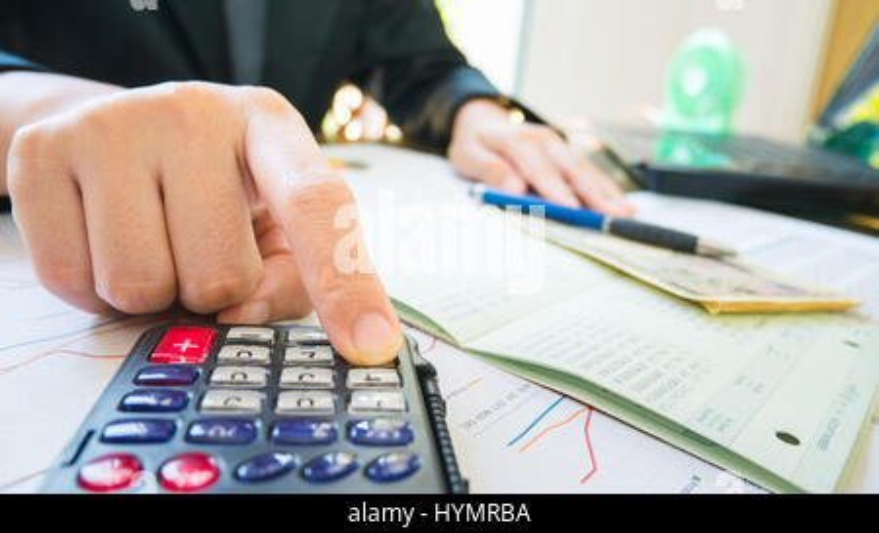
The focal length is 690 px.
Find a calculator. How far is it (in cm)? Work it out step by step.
Location: (260, 418)
Endpoints: (88, 418), (444, 422)
Apparent size = √((444 - 88)² + (422 - 418)²) = 356 px
True size ≈ 8.1 cm
Depth = focal length × true size / apparent size = 690 × 8.1 / 356 = 15.7 cm
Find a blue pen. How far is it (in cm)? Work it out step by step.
Location: (606, 223)
Endpoints: (471, 190), (735, 254)
Apparent size = √((735 - 471)² + (254 - 190)²) = 272 px
True size ≈ 13.1 cm
Depth = focal length × true size / apparent size = 690 × 13.1 / 272 = 33.2 cm
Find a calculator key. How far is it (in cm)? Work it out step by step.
Location: (139, 430)
Endpoints: (102, 432), (176, 428)
Apparent size = √((176 - 102)² + (432 - 428)²) = 74 px
True size ≈ 1.6 cm
Depth = focal length × true size / apparent size = 690 × 1.6 / 74 = 14.9 cm
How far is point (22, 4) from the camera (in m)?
0.38
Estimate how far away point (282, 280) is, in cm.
21.9
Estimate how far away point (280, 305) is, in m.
0.22
